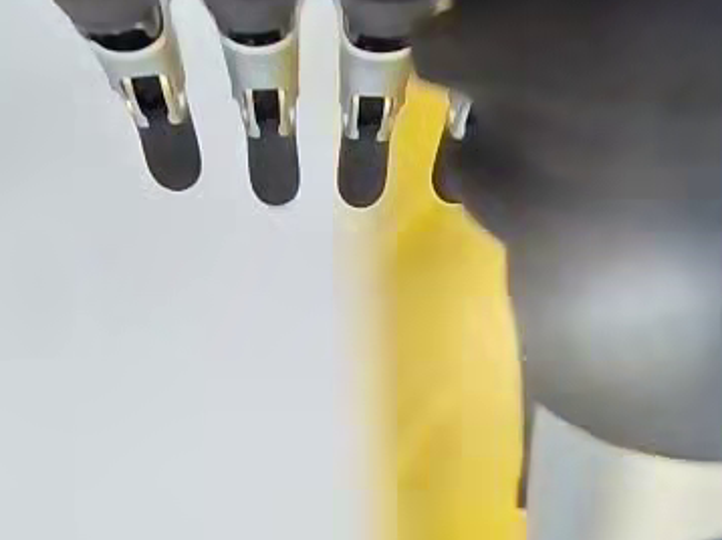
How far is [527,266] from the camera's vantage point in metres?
0.070

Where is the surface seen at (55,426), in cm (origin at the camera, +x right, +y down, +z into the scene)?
(-27.5, 14.0, 53.0)

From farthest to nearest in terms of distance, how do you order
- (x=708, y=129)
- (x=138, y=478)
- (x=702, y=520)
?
(x=138, y=478)
(x=702, y=520)
(x=708, y=129)

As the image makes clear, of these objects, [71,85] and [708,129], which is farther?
[71,85]

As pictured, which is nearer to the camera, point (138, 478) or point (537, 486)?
point (537, 486)

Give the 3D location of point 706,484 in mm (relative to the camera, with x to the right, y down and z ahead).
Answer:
(43, 27, 74)

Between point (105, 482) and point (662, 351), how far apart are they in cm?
58.2

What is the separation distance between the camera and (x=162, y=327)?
0.632m

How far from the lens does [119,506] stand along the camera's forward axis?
54.7cm

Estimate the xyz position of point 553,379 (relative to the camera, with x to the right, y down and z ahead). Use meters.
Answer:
(0.024, 0.014, 0.076)

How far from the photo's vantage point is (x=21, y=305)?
0.541 metres

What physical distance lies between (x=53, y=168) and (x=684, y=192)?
0.641m

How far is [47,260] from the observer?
0.571 meters

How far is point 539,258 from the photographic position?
68 mm

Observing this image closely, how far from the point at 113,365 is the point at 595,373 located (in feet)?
1.918

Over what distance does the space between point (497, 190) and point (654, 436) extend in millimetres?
36

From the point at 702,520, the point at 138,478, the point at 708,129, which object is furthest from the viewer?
the point at 138,478

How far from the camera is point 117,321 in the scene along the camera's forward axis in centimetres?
60.1

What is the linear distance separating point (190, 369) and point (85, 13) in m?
0.540

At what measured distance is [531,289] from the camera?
7.1cm

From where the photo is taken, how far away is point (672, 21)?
1.96 inches

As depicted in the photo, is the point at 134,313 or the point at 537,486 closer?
the point at 537,486

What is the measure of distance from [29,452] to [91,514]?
0.261ft
